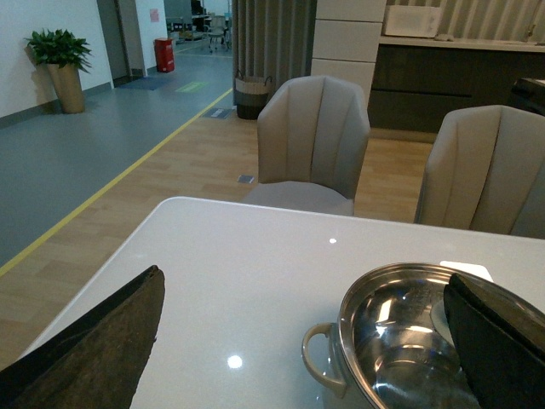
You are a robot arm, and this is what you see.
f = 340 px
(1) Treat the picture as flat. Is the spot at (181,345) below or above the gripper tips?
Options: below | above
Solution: below
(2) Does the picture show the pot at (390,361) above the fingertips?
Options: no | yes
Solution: no
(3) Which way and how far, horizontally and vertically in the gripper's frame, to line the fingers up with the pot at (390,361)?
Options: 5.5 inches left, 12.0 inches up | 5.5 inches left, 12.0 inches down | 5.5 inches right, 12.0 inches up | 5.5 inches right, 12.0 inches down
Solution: 5.5 inches right, 12.0 inches down
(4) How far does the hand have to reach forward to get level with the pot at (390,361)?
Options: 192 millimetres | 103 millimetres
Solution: 192 millimetres
